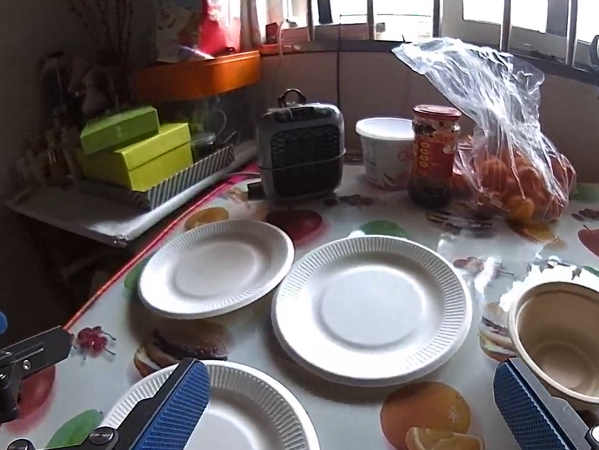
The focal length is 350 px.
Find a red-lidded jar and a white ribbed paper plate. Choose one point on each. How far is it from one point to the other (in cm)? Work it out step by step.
Red-lidded jar: at (436, 125), depth ≈ 40.7 cm
White ribbed paper plate: at (216, 268), depth ≈ 36.8 cm
Offset across the image ≈ 31.3 cm
Depth offset = 40.7 - 36.8 = 3.9 cm
Distance = sqrt(offset across the image^2 + depth offset^2) = sqrt(31.3^2 + 3.9^2) = 31.5 cm
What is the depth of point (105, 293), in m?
0.34
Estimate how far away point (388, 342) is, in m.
0.28
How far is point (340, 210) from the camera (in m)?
0.47
